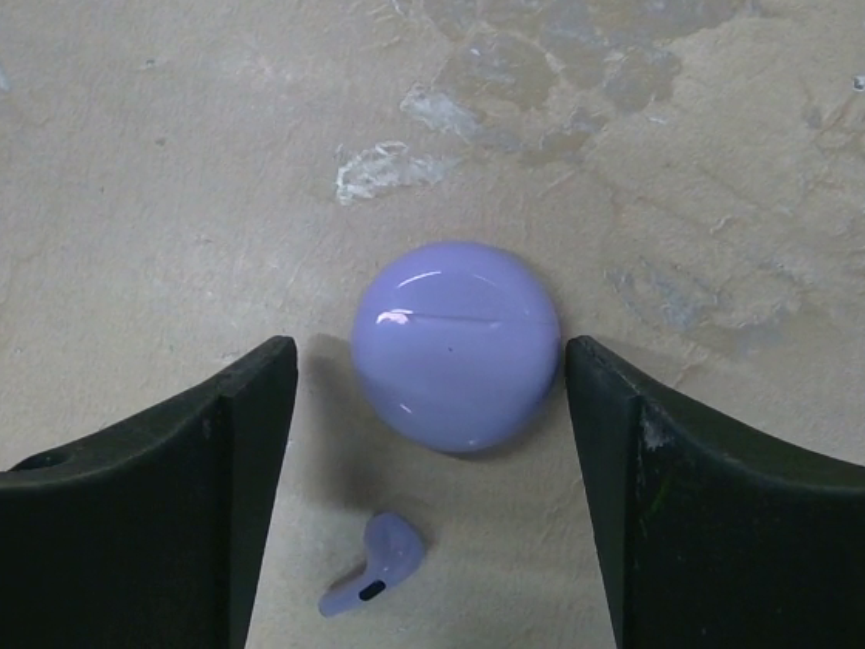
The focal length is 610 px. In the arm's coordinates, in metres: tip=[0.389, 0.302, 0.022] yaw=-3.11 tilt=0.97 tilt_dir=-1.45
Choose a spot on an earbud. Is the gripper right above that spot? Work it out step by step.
Earbud: at (396, 549)
Spot straight below the gripper: (430, 350)
Error right in the picture ≈ -0.009 m
Error up in the picture ≈ -0.048 m
Picture right, in the arm's axes = (cos(yaw), sin(yaw)) = (cos(-3.11), sin(-3.11)) = (-1.000, -0.032)
Picture up, in the arm's axes = (-sin(yaw), cos(yaw)) = (0.032, -1.000)
Move = error right * picture right + error up * picture up = -0.009 * (-1.000, -0.032) + (-0.048) * (0.032, -1.000) = (0.007, 0.048) m
New position = tip + move = (0.389, 0.302) + (0.007, 0.048) = (0.396, 0.350) m
Length of the move = sqrt(0.007^2 + 0.048^2) = 0.049 m
Lined up (within 0.02 m)? 0.049 >= 0.02, so no
